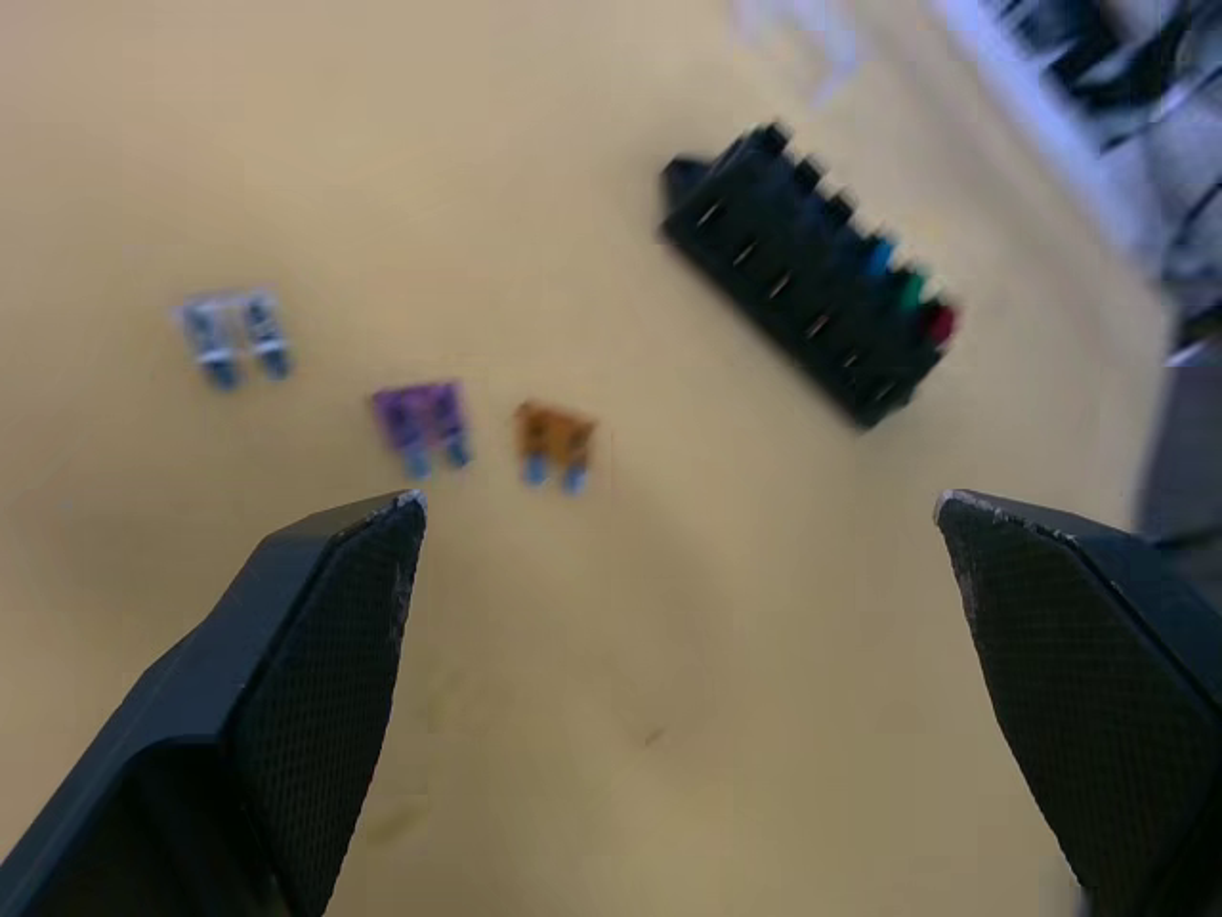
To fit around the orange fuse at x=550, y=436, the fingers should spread 18 millimeters.
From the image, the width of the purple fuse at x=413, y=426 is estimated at 17 millimeters.
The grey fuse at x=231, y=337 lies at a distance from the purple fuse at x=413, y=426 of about 40 millimeters.
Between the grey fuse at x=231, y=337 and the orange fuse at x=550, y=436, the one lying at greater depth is the orange fuse.
